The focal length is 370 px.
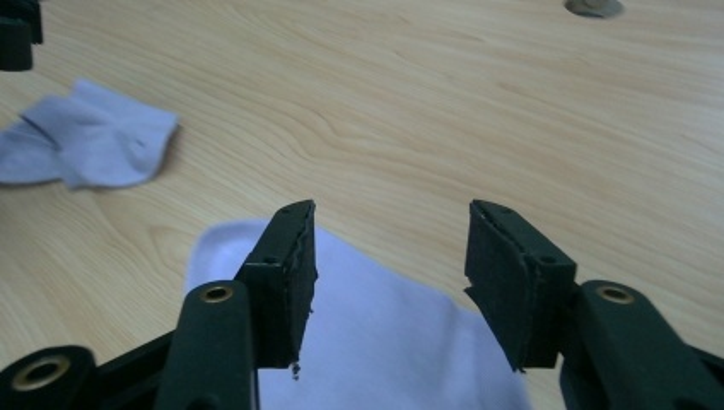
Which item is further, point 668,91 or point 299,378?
point 668,91

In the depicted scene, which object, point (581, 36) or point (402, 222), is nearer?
point (402, 222)

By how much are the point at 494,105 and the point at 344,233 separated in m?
0.144

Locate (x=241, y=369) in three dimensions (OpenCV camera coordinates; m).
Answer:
(-0.017, 0.023, 0.052)

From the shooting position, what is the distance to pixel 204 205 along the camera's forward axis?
21.9 centimetres

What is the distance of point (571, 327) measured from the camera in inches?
2.73

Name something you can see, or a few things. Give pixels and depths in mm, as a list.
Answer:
- flat sock (385, 342): 158 mm

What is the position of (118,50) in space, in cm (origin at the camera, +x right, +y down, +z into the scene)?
(-22.9, -14.6, 34.8)

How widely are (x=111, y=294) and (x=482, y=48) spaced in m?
0.308

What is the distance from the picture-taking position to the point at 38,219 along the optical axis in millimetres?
222

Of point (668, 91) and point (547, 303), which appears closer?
point (547, 303)

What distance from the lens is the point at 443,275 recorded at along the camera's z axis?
179 mm

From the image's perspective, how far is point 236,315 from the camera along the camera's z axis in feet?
0.204

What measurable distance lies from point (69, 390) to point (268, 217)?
16.1 centimetres

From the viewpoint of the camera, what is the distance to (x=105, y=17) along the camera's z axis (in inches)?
15.57

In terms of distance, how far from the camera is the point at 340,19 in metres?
0.353

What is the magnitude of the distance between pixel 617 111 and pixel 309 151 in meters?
0.205

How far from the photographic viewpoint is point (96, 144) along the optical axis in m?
0.245
